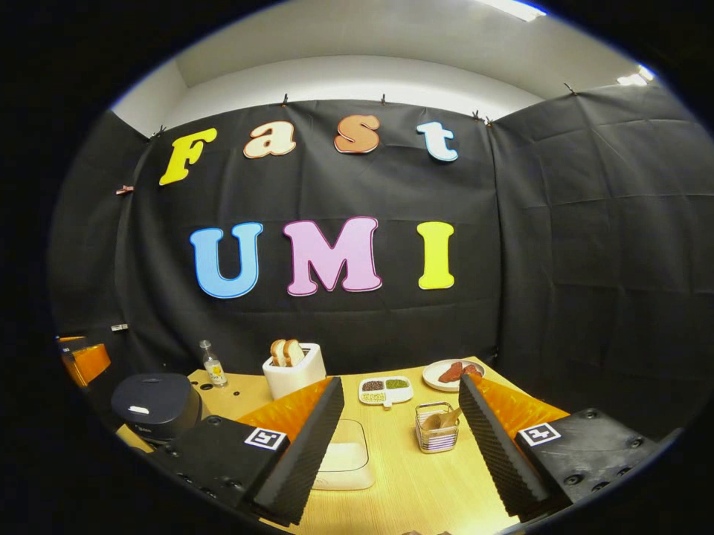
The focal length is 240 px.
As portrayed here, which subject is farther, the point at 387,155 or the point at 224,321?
the point at 387,155

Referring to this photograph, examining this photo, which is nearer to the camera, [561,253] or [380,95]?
[561,253]

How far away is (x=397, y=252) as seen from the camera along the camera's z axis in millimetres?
947

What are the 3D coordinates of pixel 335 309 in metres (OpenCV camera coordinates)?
(-0.087, 0.180, 0.894)

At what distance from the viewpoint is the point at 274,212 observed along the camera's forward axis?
869mm

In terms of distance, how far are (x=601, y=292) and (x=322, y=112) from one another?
153.2cm

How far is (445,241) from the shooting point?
3.230 feet

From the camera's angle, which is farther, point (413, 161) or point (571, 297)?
point (413, 161)

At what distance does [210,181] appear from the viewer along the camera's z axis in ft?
2.69

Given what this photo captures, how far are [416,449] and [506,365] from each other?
33.92 inches

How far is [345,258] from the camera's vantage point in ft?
2.98

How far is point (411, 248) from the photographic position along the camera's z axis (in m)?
0.96

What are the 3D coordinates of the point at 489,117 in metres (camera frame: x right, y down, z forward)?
(0.843, -1.205, 1.138)

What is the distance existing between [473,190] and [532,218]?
0.34m

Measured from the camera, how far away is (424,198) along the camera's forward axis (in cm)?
98.2

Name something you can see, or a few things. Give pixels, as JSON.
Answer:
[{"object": "shallow pale tray", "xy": [342, 465]}, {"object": "small wire chopstick holder", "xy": [436, 437]}]

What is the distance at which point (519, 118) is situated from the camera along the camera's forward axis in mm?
893

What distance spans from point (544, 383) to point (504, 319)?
43.1 centimetres
